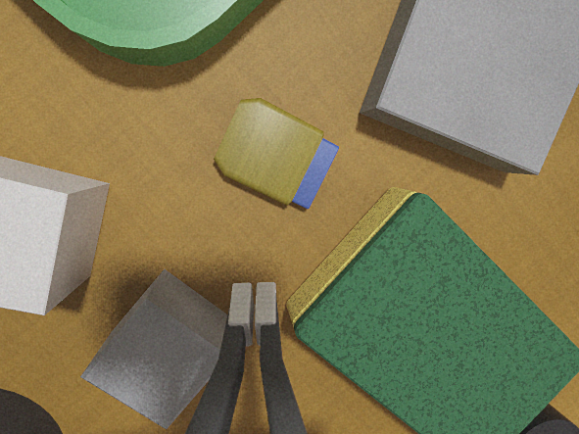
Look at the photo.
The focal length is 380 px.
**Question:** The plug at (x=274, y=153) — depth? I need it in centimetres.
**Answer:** 14.2 centimetres

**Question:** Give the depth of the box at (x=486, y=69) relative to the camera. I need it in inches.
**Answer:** 5.3 inches

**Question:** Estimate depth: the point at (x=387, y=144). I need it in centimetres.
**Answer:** 15.6 centimetres

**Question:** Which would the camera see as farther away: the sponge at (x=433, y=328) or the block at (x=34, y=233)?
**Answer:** the sponge

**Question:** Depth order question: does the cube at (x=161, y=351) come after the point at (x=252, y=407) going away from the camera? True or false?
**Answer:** false

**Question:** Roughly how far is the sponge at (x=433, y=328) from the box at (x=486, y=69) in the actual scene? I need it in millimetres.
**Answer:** 96 millimetres

